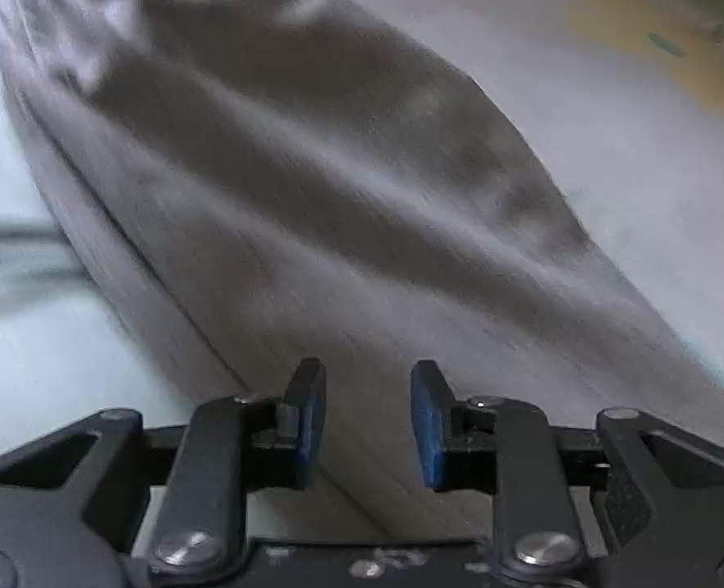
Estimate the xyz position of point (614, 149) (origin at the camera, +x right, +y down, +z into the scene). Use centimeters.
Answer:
(20.2, -11.3, 45.6)

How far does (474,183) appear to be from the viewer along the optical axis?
0.32m

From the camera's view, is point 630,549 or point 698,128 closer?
point 630,549

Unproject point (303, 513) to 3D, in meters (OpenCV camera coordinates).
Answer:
(-0.019, 0.071, 0.191)

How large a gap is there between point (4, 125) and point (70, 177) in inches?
2.95

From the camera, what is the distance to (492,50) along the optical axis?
1.646ft

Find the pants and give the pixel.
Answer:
(289, 146)

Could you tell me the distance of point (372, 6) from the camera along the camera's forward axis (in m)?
0.49

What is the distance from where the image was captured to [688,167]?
477mm

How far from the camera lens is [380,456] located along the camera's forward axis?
198mm

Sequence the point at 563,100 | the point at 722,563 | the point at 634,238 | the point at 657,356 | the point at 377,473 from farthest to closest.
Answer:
the point at 563,100, the point at 634,238, the point at 657,356, the point at 377,473, the point at 722,563

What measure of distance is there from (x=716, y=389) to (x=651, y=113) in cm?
33.6

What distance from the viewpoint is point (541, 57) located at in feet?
1.71

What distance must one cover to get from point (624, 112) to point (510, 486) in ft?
1.70

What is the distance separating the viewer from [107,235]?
248 mm

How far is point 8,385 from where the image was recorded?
0.679 ft

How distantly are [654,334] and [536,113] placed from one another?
22.6cm

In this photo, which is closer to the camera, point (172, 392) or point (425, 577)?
point (425, 577)
